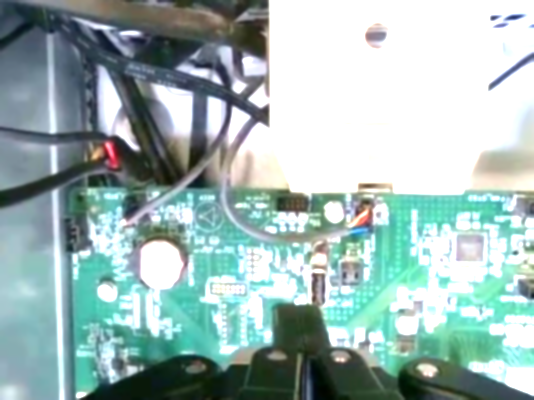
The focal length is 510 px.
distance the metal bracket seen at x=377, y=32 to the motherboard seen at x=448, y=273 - 117 mm.
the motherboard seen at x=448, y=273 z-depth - 198 mm.
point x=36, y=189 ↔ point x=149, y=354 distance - 93 mm.
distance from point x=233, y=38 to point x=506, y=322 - 152 mm.
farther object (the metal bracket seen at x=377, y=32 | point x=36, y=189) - Point x=36, y=189.
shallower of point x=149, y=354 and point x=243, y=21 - Point x=243, y=21.
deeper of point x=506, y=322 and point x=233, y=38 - Point x=506, y=322.
